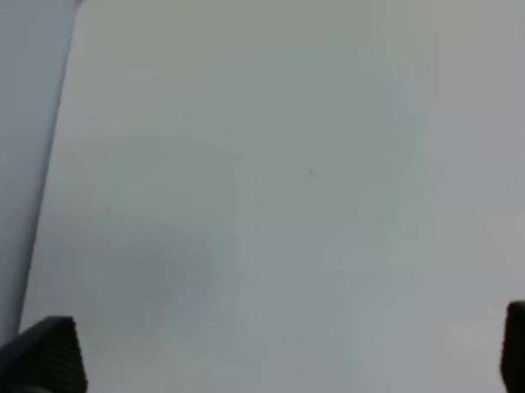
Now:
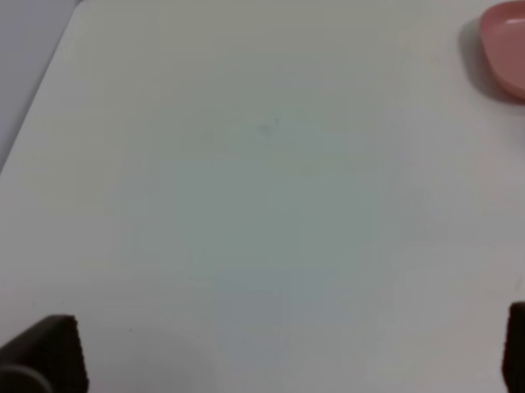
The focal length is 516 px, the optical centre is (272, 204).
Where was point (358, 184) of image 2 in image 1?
[423, 258]
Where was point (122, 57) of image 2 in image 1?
[137, 84]
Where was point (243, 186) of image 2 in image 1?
[291, 264]
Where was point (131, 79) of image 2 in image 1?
[151, 117]
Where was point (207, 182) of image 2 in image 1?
[250, 259]
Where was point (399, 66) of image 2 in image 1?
[465, 80]
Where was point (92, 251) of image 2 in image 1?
[136, 356]
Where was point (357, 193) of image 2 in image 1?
[422, 271]
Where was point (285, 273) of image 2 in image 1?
[347, 383]
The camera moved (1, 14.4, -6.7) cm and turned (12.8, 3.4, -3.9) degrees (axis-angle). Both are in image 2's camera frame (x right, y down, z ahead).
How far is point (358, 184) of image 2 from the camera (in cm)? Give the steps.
Match in image 1: (423, 258)
Lens distortion: small
Without the rotation = (423, 258) rotated by (-12.8, -3.4, 3.9) degrees = (389, 387)
Shift in y = 387 - 184 = 203 px
Pixels from centre = 387 - 204 = 183 px
Depth = (focal length · move down - pixels from centre · move ahead) / shift = (516 · 14.4 - 183 · (-6.7)) / 203 = (7430.4 - (-1226.1)) / 203 = 8656.5 / 203 = 42.6 cm
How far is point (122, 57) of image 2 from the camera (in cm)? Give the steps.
Match in image 1: (137, 84)
Lens distortion: small
Without the rotation = (137, 84) rotated by (-12.8, -3.4, 3.9) degrees = (113, 191)
Shift in y = 191 - 57 = 134 px
Pixels from centre = 191 - 204 = -13 px
Depth = (focal length · move down - pixels from centre · move ahead) / shift = (516 · 14.4 - (-13) · (-6.7)) / 134 = (7430.4 - 87.1) / 134 = 7343.3 / 134 = 54.8 cm
